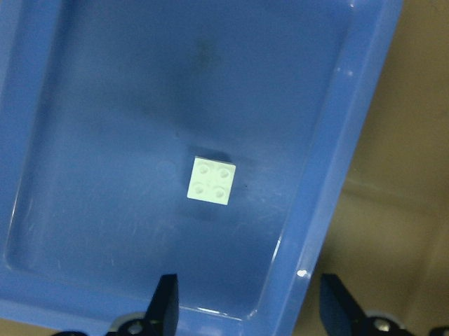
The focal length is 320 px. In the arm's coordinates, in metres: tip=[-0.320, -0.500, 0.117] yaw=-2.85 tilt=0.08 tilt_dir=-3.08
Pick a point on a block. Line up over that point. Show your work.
Block: at (212, 176)
Going straight down, the gripper lands at: (229, 219)
Error right in the image ~ -0.015 m
Error up in the image ~ 0.040 m
Image right, in the arm's axes = (cos(yaw), sin(yaw)) = (cos(-2.85), sin(-2.85)) = (-0.958, -0.287)
Image up, in the arm's axes = (-sin(yaw), cos(yaw)) = (0.287, -0.958)
Move = error right * image right + error up * image up = -0.015 * (-0.958, -0.287) + 0.040 * (0.287, -0.958) = (0.026, -0.034) m
Target = tip + move = (-0.320, -0.500) + (0.026, -0.034) = (-0.294, -0.534) m
Distance to move = sqrt(0.026**2 + (-0.034)**2) = 0.043 m
Lined up already (within 0.02 m)? 0.043 >= 0.02, so no
